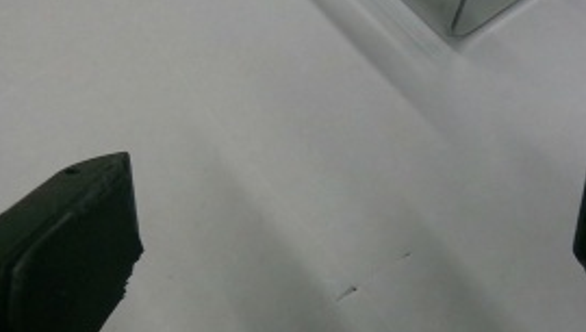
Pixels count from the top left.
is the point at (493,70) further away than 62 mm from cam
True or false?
true
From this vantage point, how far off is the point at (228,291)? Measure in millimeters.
about 133 mm
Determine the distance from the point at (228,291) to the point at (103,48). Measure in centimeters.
about 9.6 cm
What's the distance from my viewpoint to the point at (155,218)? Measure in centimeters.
about 14.3 cm
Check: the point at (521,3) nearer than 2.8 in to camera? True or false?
false
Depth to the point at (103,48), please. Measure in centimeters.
about 16.6 cm
